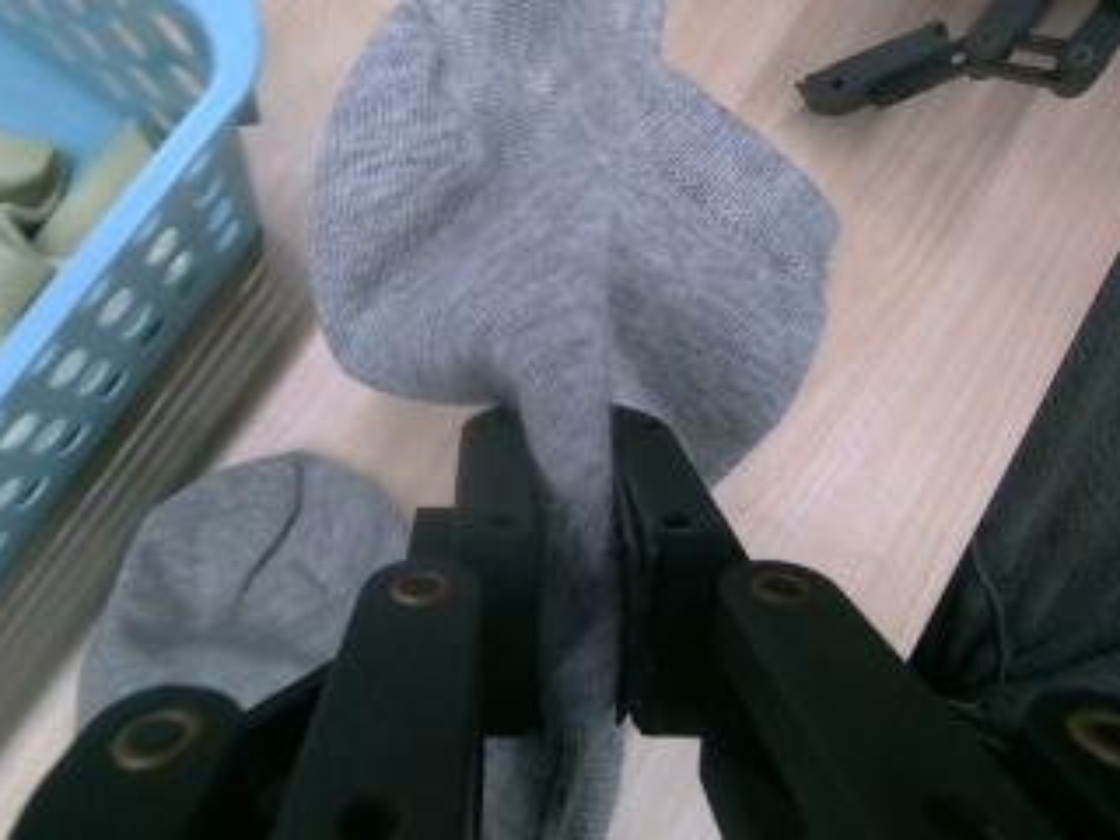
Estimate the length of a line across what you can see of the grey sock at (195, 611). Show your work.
True size: about 8.6 cm
Edges: (81, 680), (384, 498)
Size in pixels = sqrt((384 - 81)^2 + (680 - 498)^2) = 353 px
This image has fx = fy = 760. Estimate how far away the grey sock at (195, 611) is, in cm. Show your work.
Distance = focal length * true size / size in pixels = 760 * 8.6 / 353 = 18.5 cm
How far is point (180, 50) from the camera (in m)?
0.144
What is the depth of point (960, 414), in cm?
24.0
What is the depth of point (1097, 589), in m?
0.346
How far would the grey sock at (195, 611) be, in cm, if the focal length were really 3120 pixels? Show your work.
Distance = focal length * true size / size in pixels = 3120 * 8.6 / 353 = 76.0 cm
